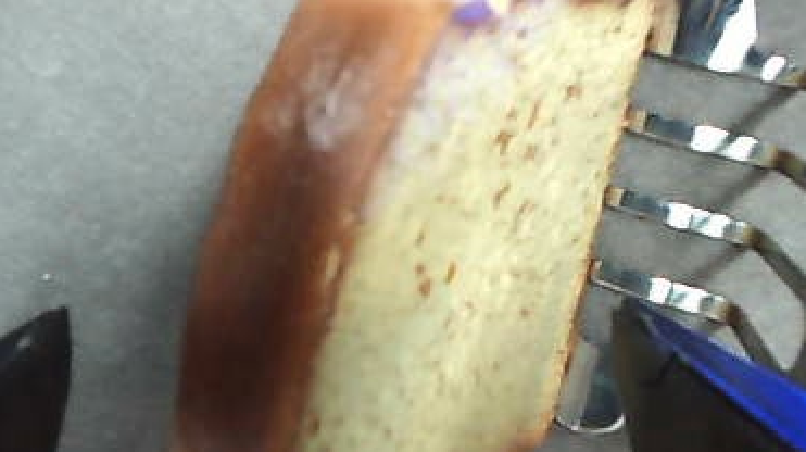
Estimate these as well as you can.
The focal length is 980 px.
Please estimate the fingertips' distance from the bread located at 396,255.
15 millimeters

